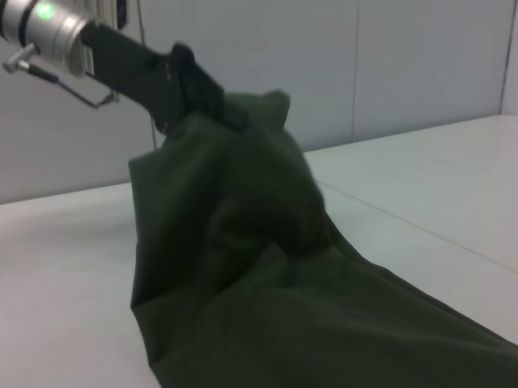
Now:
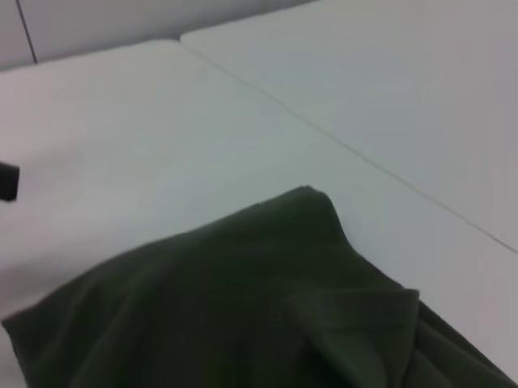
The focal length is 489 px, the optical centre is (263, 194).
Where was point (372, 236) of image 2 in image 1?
[493, 315]
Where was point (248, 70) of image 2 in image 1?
[344, 185]
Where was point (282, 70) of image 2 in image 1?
[375, 185]
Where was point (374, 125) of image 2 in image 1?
[474, 227]
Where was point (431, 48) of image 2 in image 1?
out of view
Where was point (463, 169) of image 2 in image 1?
out of view
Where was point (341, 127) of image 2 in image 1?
[442, 227]
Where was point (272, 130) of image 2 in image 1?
[374, 229]
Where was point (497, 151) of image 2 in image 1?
out of view
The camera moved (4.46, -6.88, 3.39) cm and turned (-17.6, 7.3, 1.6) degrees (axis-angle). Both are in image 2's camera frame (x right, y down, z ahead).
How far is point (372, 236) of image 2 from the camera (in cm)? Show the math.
Same point in image 1: (493, 315)
Lens distortion: small
Without the rotation = (493, 315) rotated by (17.6, -7.3, -1.6) degrees = (417, 155)
Shift in y = 155 − 236 = -81 px
Pixels from centre = 155 − 194 = -39 px
Depth = (focal length × move down − pixels from centre × move ahead) / shift = (489 × (-6.88) − (-39) × 3.39) / (-81) = (-3364.32 − (-132.21)) / (-81) = -3232.11 / (-81) = 39.9 cm
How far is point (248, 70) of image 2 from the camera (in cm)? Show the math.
Same point in image 1: (344, 185)
Lens distortion: small
Without the rotation = (344, 185) rotated by (17.6, -7.3, -1.6) degrees = (281, 28)
Shift in y = 28 − 70 = -42 px
Pixels from centre = 28 − 194 = -166 px
Depth = (focal length × move down − pixels from centre × move ahead) / shift = (489 × (-6.88) − (-166) × 3.39) / (-42) = (-3364.32 − (-562.74)) / (-42) = -2801.58 / (-42) = 66.7 cm
